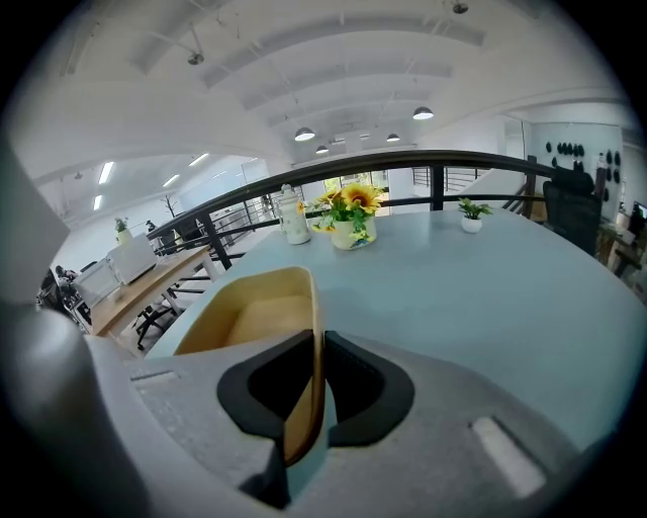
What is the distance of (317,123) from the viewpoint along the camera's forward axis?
13.421 ft

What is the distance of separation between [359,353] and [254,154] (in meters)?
4.990

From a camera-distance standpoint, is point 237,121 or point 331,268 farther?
point 237,121

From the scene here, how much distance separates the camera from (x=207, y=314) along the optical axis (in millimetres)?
137

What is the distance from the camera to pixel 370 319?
0.205 metres

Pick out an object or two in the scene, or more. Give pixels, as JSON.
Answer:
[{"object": "white arched ceiling", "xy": [303, 61]}]

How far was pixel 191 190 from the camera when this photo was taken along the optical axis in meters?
4.018

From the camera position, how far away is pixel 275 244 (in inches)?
22.39

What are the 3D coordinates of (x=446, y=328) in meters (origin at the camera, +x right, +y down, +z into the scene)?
(0.165, 0.093, 0.155)

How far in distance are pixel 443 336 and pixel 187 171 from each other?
20.233 feet

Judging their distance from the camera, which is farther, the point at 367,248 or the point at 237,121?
the point at 237,121

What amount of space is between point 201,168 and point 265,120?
2.448 m

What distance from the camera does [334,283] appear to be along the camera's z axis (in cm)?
29.5

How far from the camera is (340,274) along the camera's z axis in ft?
1.040

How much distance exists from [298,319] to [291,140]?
614.6 centimetres

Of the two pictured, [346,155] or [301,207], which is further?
[346,155]

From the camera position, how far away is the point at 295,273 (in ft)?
0.543

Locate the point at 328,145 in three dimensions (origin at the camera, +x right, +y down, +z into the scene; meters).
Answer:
(0.325, -4.148, 5.002)
